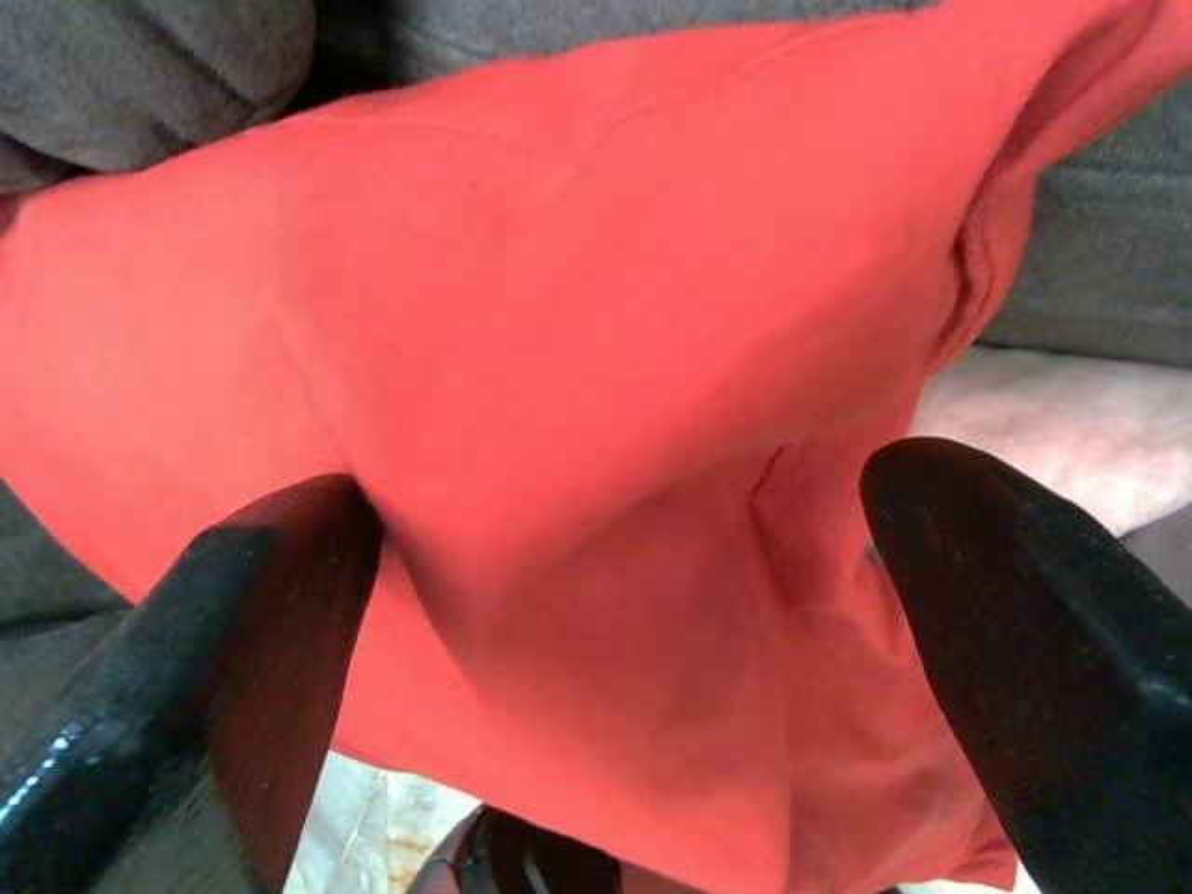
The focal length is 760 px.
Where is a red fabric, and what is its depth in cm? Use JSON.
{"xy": [606, 302], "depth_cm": 8.0}
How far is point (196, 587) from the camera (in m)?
0.07
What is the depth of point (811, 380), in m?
0.08
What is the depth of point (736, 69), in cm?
8.9
